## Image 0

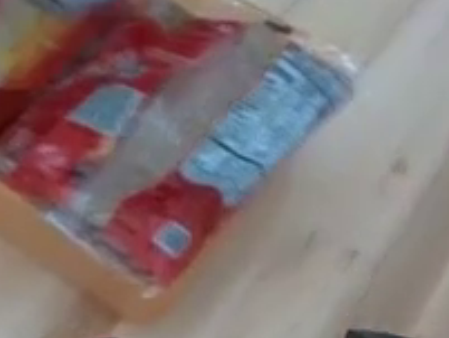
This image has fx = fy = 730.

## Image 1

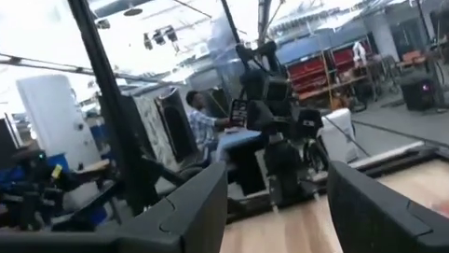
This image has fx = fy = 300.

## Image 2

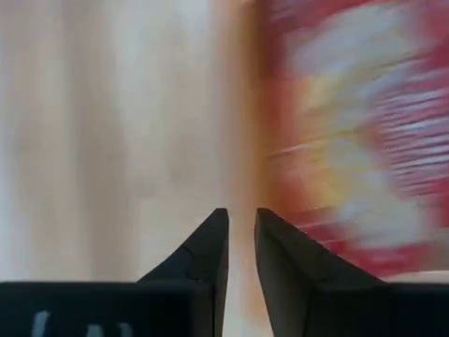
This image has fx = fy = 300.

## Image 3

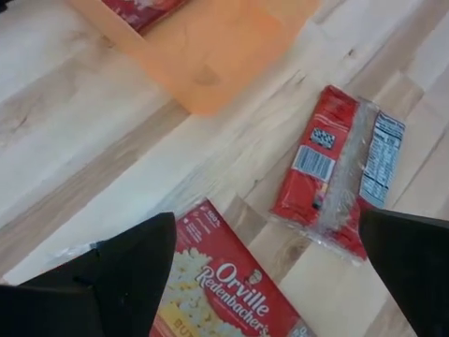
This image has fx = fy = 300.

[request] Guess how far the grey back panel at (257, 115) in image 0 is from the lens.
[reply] around 14.7 in
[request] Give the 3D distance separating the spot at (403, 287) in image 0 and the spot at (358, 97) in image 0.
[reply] around 5.8 in
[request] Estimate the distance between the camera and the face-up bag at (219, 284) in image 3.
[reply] around 10.5 in
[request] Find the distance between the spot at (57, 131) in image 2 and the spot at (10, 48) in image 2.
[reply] around 2.3 in
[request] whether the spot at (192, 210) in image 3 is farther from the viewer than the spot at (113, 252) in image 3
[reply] yes
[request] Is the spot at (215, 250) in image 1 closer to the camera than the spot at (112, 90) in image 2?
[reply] yes
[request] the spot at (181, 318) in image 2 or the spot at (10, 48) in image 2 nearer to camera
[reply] the spot at (181, 318) in image 2
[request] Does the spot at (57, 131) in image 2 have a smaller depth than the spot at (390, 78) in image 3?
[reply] yes
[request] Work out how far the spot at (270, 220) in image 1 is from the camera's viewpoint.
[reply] around 25.7 in
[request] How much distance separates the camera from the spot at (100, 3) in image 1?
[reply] around 157.0 in
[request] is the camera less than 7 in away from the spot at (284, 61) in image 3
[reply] no
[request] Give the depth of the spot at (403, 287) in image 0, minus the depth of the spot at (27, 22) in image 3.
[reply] 3.7 in
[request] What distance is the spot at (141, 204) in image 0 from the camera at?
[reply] around 13.3 in
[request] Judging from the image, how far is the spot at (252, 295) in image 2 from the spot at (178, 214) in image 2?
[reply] around 2.7 in
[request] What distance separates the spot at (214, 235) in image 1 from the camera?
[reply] around 3.3 in
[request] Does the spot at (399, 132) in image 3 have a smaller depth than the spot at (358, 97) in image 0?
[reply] yes
